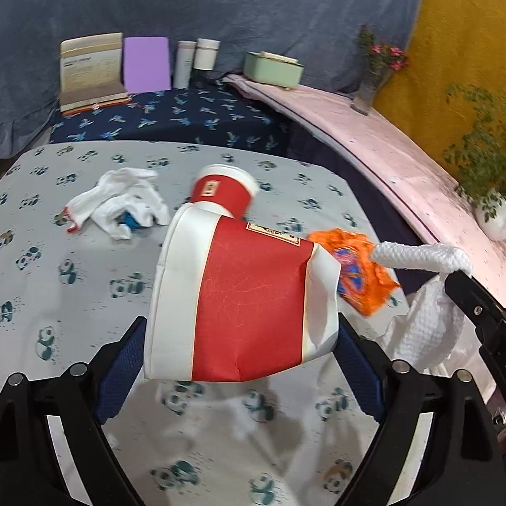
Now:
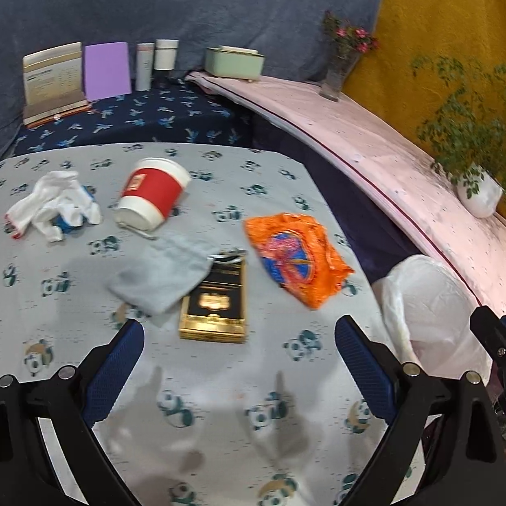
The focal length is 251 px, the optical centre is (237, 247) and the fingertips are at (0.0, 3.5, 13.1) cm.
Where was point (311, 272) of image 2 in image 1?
[364, 285]
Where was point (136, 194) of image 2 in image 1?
[212, 201]
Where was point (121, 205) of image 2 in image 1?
[198, 210]
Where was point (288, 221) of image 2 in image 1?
[346, 238]
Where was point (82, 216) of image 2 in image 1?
[153, 217]
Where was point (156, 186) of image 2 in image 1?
[230, 194]
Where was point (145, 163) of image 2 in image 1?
[216, 169]
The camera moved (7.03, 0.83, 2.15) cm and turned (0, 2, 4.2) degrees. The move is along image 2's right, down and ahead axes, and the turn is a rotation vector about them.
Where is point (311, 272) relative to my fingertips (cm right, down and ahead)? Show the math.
In image 1: (364, 285)
Lens distortion: too large to triangulate
Depth: about 26.7 cm
Right of the camera: about 8.2 cm
Down from the camera: about 2.8 cm
Offset = (right, down, depth) - fingertips = (8.2, 2.8, 26.7) - (0.0, 3.5, 13.1) = (8.2, -0.7, 13.6) cm
Between the fingers? no
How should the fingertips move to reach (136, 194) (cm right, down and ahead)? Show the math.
In image 1: (212, 201)
Lens distortion: too large to triangulate
Depth: about 25.5 cm
Right of the camera: about -11.1 cm
Down from the camera: about -5.8 cm
Offset = (right, down, depth) - fingertips = (-11.1, -5.8, 25.5) - (0.0, 3.5, 13.1) = (-11.1, -9.3, 12.4) cm
Between the fingers? no
